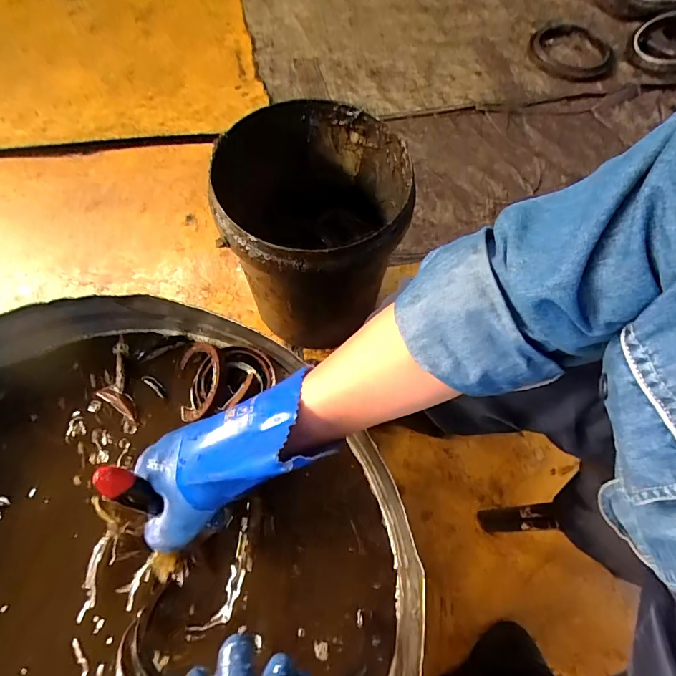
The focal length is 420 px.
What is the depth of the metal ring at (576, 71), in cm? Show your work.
Edges: (529, 40), (614, 64)
True size ≈ 21.9 cm
Apparent size = √((614 − 529)² + (64 − 40)²) = 88 px
Depth = focal length × true size ÷ apparent size = 420 × 21.9 ÷ 88 = 104.5 cm
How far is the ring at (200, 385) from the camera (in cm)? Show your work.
Edges: (197, 342), (197, 420)
True size ≈ 8.7 cm
Apparent size = 420 − 342 = 78 px
Depth = focal length × true size ÷ apparent size = 420 × 8.7 ÷ 78 = 46.8 cm
